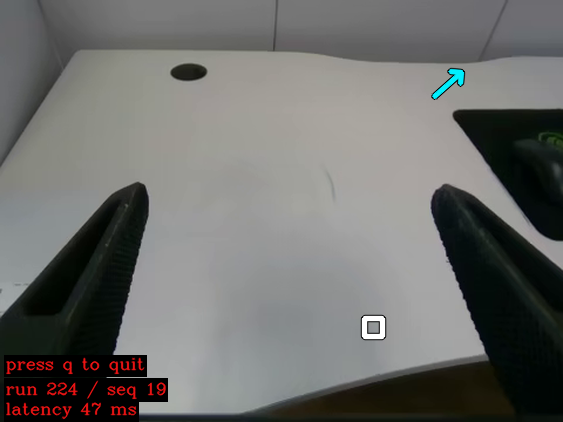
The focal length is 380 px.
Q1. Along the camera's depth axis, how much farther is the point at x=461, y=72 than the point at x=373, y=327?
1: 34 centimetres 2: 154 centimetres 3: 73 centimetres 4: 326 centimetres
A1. 1

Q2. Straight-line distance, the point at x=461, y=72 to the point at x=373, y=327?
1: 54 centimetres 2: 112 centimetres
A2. 1

